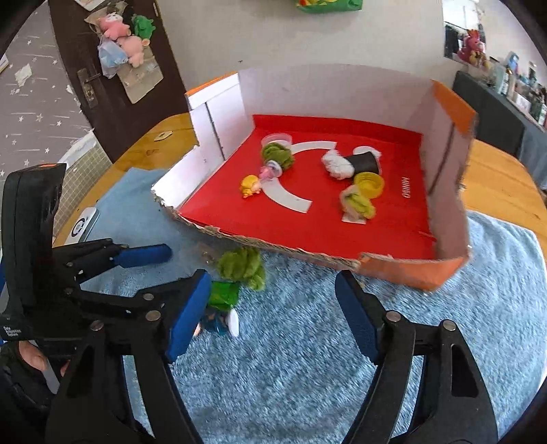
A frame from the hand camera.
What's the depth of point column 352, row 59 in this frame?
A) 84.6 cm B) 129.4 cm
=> A)
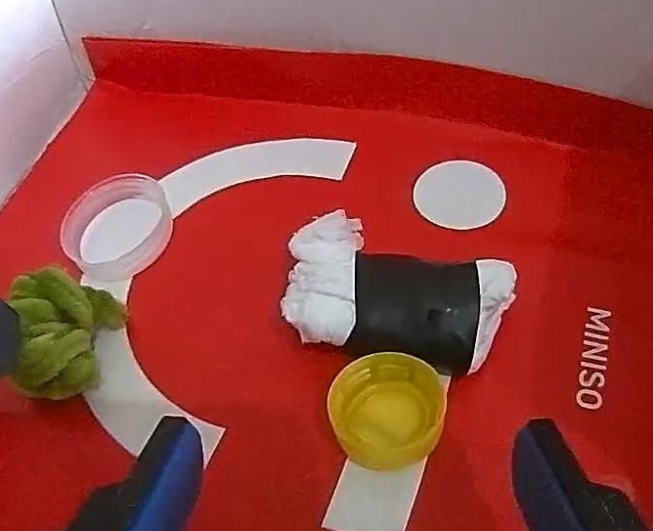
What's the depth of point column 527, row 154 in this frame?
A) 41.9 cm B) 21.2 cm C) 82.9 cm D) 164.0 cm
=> B)
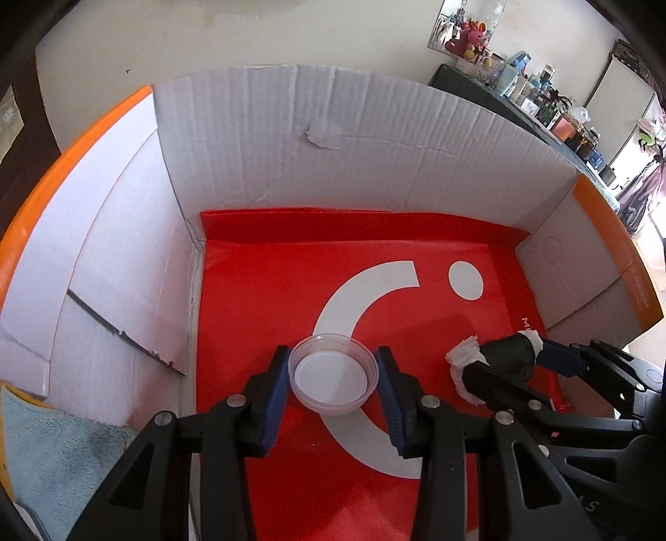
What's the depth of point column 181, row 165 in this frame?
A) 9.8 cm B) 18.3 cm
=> A)
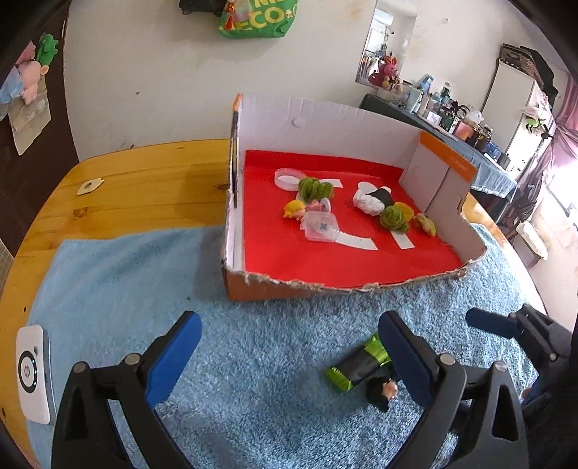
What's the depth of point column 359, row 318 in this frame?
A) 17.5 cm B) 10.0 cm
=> A)
